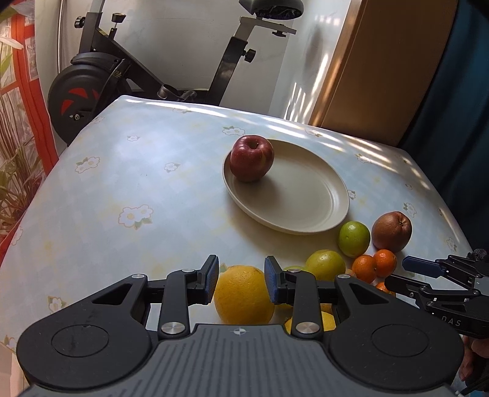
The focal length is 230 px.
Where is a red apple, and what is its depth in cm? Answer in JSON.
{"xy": [251, 158], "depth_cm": 29.8}
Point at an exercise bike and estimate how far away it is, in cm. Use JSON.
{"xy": [128, 76], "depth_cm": 70.3}
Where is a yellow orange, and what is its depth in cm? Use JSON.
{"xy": [243, 295], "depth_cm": 17.6}
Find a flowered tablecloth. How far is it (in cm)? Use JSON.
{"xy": [137, 183], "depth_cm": 30.2}
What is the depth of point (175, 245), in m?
0.252
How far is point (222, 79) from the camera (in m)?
0.761
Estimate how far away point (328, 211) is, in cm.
32.6
